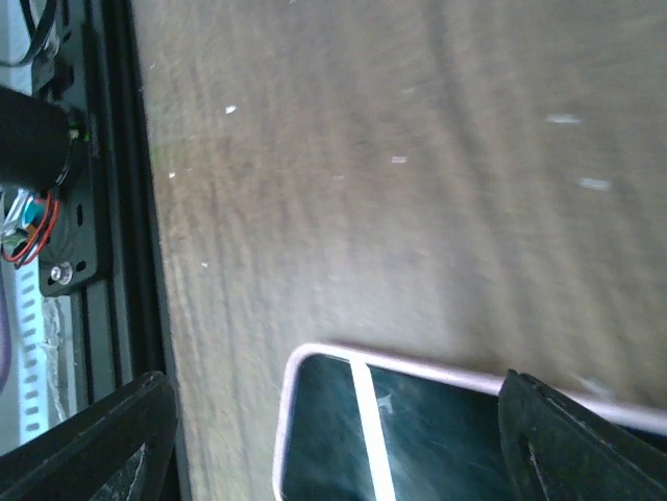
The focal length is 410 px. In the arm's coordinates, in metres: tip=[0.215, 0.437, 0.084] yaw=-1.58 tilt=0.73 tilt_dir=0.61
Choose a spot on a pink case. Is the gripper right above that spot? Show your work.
Pink case: at (300, 357)
Going straight down, the gripper lands at: (423, 362)
Error right in the picture ≈ -0.057 m
Error up in the picture ≈ -0.002 m
Picture right, in the arm's axes = (cos(yaw), sin(yaw)) = (cos(-1.58), sin(-1.58)) = (-0.009, -1.000)
Picture up, in the arm's axes = (-sin(yaw), cos(yaw)) = (1.000, -0.009)
Move = error right × picture right + error up × picture up = -0.057 × (-0.009, -1.000) + (-0.002) × (1.000, -0.009) = (-0.001, 0.057) m
Target = tip + move = (0.215, 0.437) + (-0.001, 0.057) = (0.214, 0.494) m
Length of the move = √((-0.001)² + 0.057²) = 0.057 m
Lined up (within 0.02 m)? 0.057 ≥ 0.02, so no
